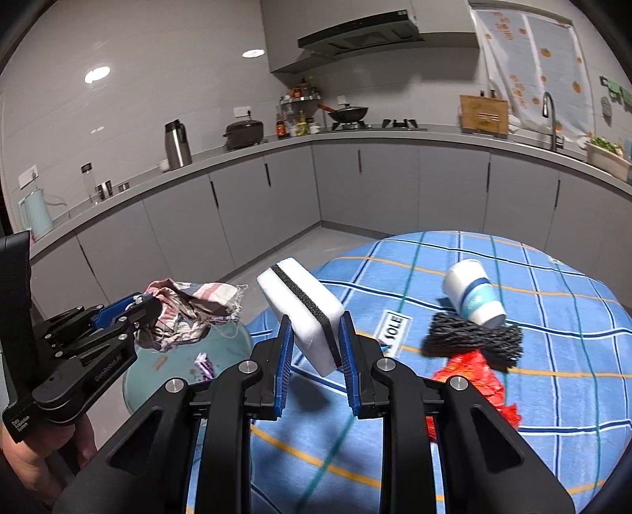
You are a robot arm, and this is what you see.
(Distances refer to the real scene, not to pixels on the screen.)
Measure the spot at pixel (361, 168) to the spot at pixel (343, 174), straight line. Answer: 16 centimeters
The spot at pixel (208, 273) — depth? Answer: 135 centimeters
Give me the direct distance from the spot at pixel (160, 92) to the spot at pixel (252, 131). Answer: 80 centimeters
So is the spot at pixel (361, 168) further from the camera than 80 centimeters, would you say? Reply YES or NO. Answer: YES
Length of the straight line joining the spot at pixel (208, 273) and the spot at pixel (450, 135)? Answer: 157 centimeters
